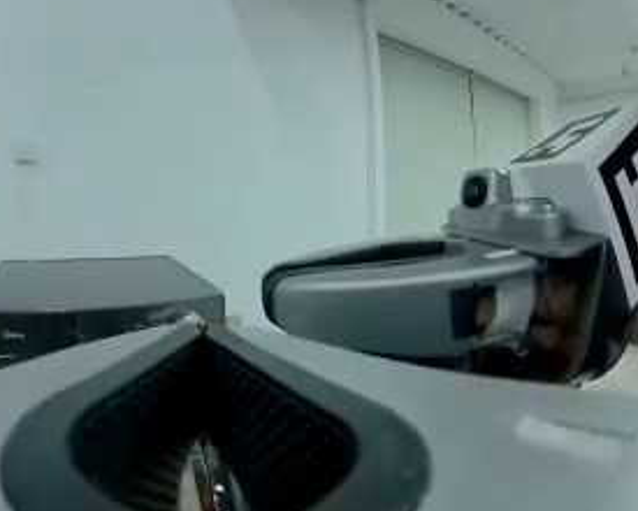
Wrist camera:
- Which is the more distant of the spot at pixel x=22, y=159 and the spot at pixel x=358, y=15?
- The spot at pixel x=358, y=15 is more distant.
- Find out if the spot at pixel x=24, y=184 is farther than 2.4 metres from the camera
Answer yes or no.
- No.
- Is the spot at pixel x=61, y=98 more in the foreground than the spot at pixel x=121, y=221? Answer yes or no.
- Yes.
